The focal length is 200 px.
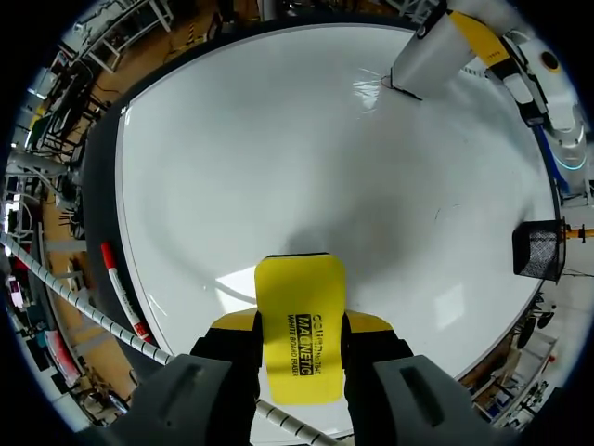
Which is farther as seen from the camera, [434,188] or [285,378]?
[434,188]

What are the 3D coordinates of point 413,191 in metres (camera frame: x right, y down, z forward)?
(0.108, -0.035, 0.166)

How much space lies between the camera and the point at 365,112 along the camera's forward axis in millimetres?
169

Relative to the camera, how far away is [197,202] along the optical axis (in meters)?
0.166

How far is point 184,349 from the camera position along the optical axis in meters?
0.159

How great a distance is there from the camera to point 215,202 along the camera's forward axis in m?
0.166

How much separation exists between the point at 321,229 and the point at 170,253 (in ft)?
0.496

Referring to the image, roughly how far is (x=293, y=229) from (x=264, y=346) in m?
0.098

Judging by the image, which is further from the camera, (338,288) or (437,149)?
(437,149)

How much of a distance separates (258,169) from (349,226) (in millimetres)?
94

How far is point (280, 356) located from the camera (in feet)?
0.292

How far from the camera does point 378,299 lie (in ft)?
0.533

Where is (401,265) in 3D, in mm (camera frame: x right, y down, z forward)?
(93, 35, 164)

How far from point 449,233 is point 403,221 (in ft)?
0.208

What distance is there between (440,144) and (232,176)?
22.7 cm

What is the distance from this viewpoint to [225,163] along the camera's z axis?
0.167 m

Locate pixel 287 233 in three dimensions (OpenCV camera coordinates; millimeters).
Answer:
(-12, 5, 165)

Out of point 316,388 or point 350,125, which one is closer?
point 316,388

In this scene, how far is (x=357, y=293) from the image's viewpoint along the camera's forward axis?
16.3 centimetres

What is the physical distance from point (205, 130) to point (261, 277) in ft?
0.548

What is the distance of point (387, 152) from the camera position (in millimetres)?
167
